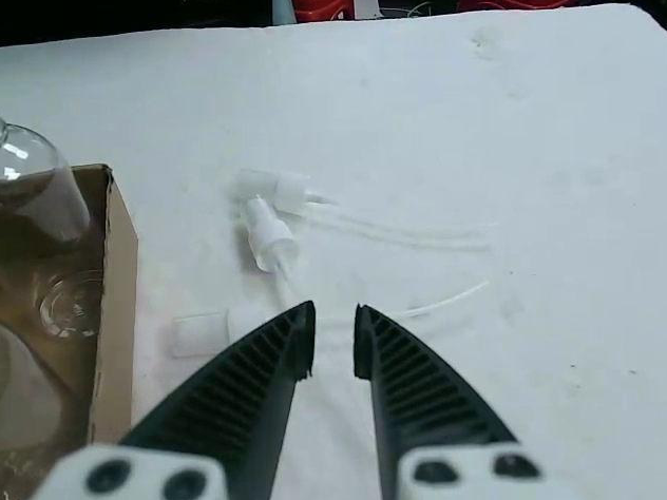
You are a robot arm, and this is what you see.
Query: What's the z-distance of the spot at pixel x=380, y=373 from the camera? Use a full sentence.
Result: The spot at pixel x=380, y=373 appears at a camera distance of 10.9 cm.
Query: Report the depth value at the spot at pixel x=425, y=44. Use a full sentence.
Result: Looking through the camera, the spot at pixel x=425, y=44 is about 40.5 cm away.
Query: From this vantage point, how far off is the spot at pixel x=512, y=137? Use a full sentence.
Result: Along the camera's viewing axis, the spot at pixel x=512, y=137 is 33.2 cm out.
